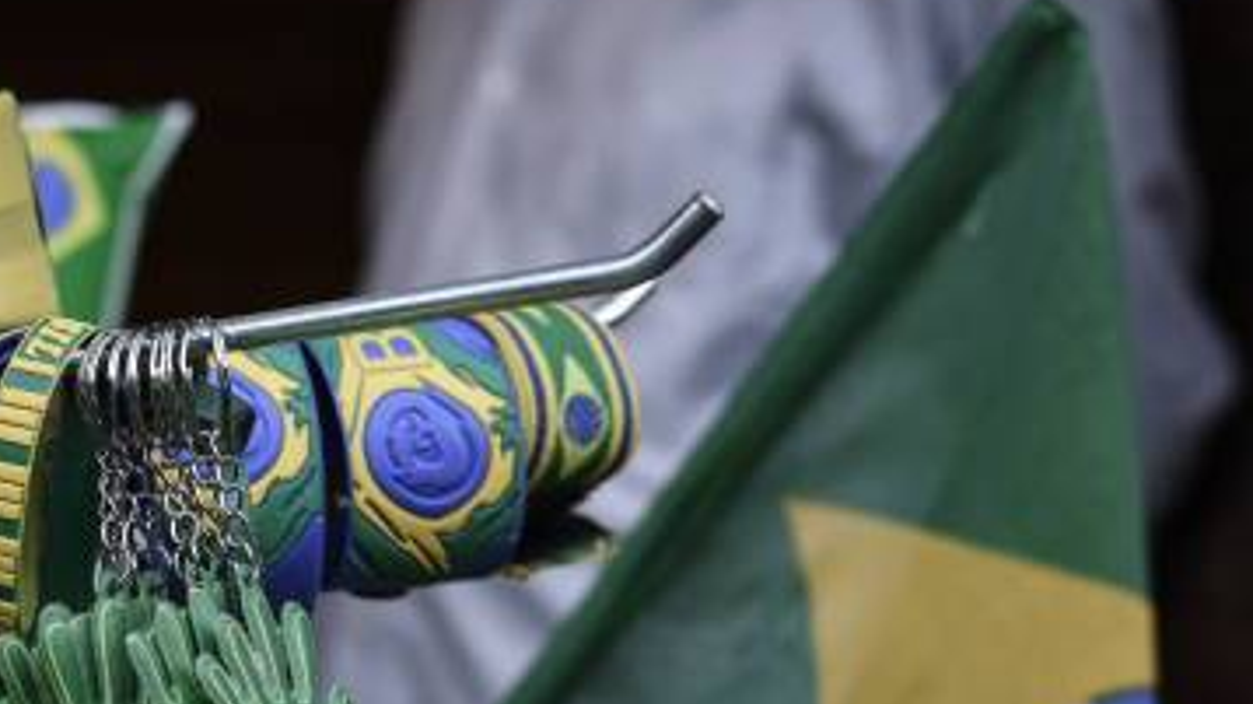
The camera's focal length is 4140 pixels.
The estimate for the length of the metal chain at pixel (173, 460) is 1.9 inches.
The distance from the camera to the metal chain at pixel (173, 460) is 30.3 inches.
The distance from the metal chain at pixel (173, 460) to the metal pole at pixel (484, 288) is 2.6 inches.
The metal pole at pixel (484, 288) is at a depth of 29.8 inches.
